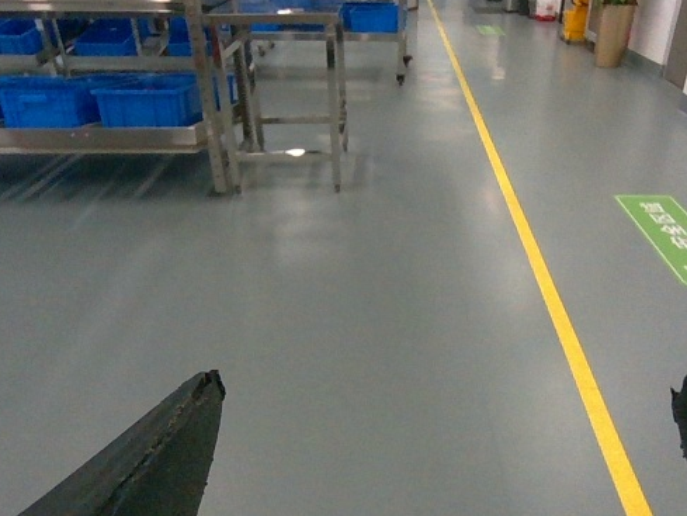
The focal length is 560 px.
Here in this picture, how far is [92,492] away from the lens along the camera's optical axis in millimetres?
72

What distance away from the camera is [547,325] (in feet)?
5.658

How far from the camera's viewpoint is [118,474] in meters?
0.075

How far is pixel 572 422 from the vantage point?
1380 mm

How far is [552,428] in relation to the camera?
1371mm

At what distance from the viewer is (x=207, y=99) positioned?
2447mm

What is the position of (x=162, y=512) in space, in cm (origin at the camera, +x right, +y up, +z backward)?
(-2.5, -3.6, -8.1)

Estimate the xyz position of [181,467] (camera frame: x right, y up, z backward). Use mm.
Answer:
(-24, -31, -86)

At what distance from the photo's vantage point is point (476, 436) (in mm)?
1365

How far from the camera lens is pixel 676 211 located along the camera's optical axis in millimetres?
2384

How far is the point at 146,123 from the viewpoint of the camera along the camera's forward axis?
7.901ft

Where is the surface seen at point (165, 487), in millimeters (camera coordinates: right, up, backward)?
(-25, -32, -81)

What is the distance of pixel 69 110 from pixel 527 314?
2007mm
